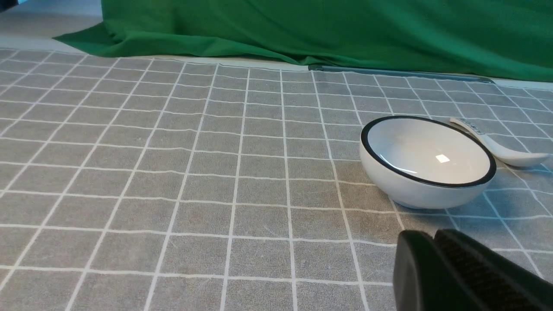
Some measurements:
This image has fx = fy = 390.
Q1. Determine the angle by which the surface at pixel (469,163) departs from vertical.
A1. About 40°

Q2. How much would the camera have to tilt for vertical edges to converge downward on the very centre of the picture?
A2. About 56°

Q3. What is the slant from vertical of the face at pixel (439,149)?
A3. About 43°

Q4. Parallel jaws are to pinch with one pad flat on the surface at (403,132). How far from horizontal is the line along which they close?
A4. About 38°

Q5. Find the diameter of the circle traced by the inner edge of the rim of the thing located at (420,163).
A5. About 10.5 centimetres

